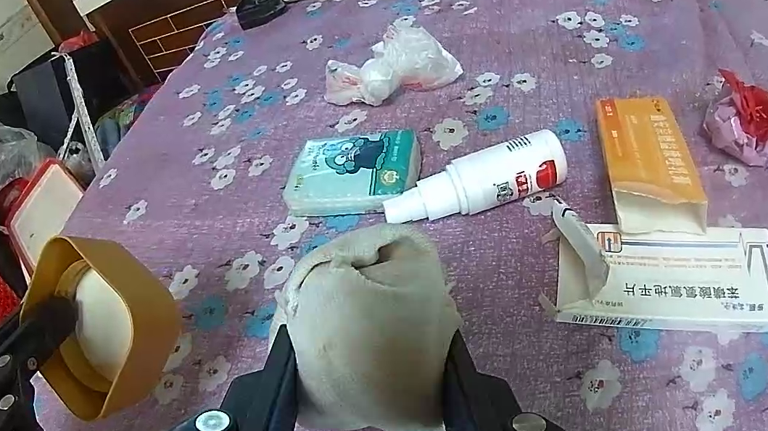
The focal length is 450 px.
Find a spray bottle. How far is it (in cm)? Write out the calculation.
Position in the image: (482, 174)
Edge pixels: (384, 214), (565, 153)
Size in pixels = sqrt((565 - 384)^2 + (214 - 153)^2) = 191 px
Real size ≈ 9.8 cm
Distance = focal length * real size / size in pixels = 450 * 9.8 / 191 = 23.1 cm
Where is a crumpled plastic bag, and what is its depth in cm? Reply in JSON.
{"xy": [394, 67], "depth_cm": 29.6}
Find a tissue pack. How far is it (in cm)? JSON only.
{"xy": [352, 172], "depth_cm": 25.1}
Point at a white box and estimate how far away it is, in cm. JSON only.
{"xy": [678, 281], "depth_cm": 15.4}
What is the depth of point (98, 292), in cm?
16.3
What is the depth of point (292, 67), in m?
0.413
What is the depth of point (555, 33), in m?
0.326
